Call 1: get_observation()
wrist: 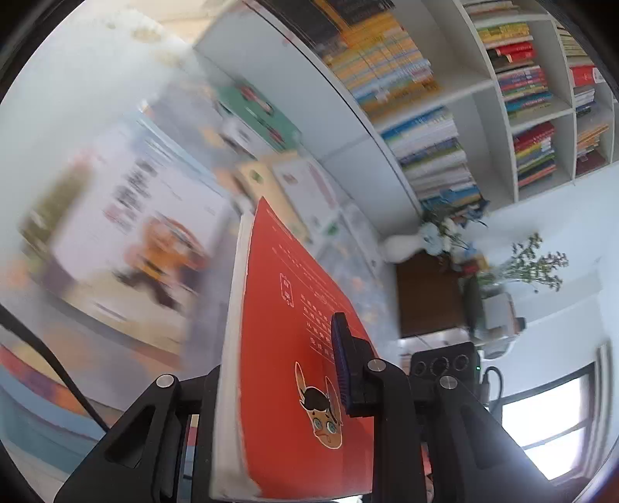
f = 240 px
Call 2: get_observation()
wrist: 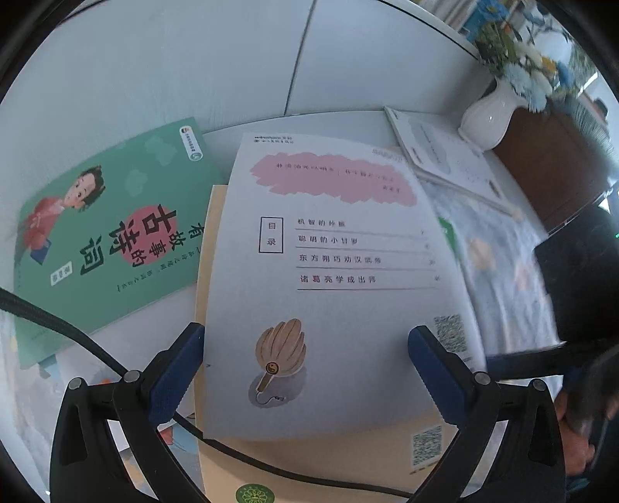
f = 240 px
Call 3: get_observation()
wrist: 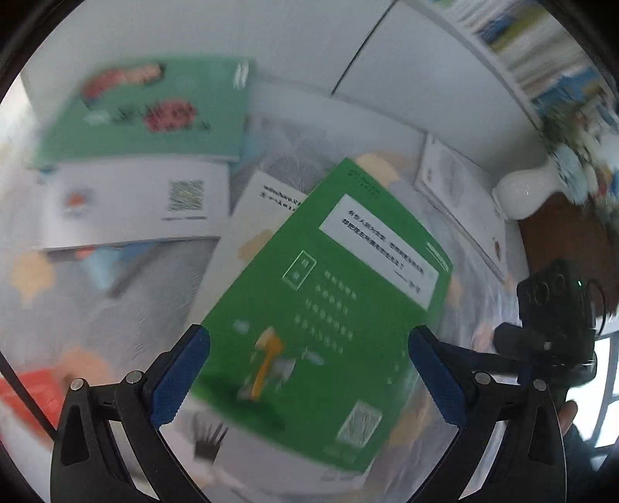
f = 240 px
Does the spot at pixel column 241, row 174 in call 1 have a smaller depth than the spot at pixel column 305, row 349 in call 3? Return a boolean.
False

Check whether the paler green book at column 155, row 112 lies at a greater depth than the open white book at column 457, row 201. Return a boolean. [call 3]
False

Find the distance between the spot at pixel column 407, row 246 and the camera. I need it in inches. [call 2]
~6.6 inches.

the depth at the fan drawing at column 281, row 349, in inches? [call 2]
~4.7 inches.

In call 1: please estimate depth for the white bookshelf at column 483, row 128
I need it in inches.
~23.3 inches.

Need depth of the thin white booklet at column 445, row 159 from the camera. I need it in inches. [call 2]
~11.0 inches.

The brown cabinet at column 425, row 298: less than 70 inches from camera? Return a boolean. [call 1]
True

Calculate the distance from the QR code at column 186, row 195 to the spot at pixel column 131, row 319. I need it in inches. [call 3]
~3.3 inches.

